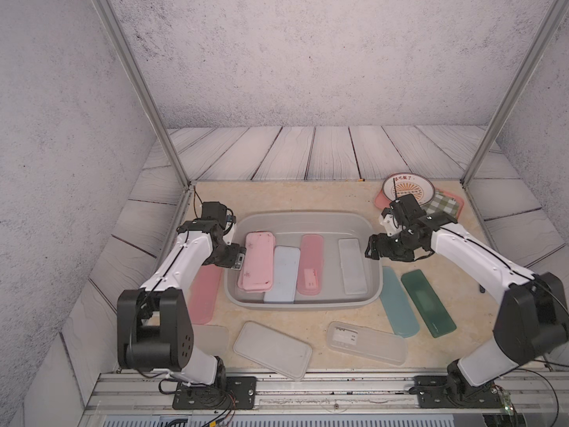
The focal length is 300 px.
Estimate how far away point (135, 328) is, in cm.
44.0
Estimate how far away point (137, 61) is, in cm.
89.3
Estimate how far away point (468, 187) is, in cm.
126.4
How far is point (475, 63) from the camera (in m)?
0.91
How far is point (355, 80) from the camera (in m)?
0.95
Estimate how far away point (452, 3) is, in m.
0.79
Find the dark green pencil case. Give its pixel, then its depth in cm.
(440, 323), 83.9 cm
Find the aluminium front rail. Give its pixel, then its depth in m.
(367, 398), 0.741 m
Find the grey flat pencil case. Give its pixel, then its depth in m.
(290, 356), 0.782 m
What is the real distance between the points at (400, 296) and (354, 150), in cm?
56.0
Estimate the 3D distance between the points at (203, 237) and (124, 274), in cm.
43.9
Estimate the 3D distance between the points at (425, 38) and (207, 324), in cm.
104.2
